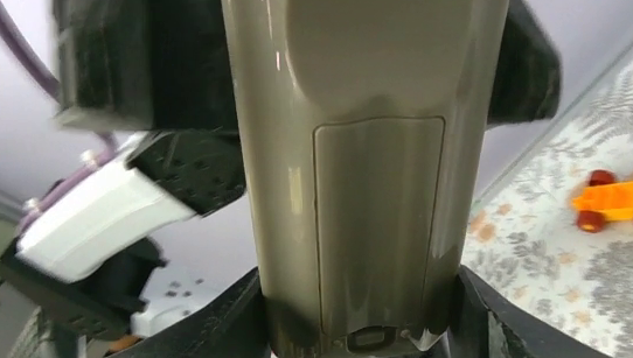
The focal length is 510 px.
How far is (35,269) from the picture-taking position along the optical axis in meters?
0.414

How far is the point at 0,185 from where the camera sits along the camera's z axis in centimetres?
75.2

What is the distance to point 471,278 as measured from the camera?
4.83 inches

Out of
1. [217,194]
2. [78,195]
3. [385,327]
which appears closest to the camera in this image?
[385,327]

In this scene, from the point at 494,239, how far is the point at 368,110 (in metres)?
0.577

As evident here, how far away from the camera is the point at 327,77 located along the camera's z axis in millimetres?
85

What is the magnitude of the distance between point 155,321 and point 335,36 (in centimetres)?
42.2

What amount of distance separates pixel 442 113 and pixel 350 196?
0.023 m

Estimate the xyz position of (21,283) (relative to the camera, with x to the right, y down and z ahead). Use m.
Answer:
(-0.233, 0.084, 0.415)

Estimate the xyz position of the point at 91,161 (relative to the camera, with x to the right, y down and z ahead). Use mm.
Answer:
(-155, -11, 366)

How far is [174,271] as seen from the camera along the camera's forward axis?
48.0cm

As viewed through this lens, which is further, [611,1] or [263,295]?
[611,1]

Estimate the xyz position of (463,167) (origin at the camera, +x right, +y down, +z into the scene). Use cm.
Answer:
(2.9, -0.2, 9.9)

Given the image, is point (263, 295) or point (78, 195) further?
point (78, 195)

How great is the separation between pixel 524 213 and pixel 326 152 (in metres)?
0.564

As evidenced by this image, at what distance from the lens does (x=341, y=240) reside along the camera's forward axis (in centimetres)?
10.3

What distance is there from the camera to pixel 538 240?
54.9cm

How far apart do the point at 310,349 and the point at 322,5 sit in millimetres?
79

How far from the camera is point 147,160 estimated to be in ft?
0.993

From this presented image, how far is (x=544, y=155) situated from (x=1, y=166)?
2.404 feet

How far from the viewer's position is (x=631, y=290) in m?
0.419

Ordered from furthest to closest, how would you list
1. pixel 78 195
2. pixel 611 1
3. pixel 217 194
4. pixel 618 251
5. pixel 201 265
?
1. pixel 201 265
2. pixel 611 1
3. pixel 618 251
4. pixel 78 195
5. pixel 217 194

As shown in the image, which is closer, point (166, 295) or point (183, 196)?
point (183, 196)
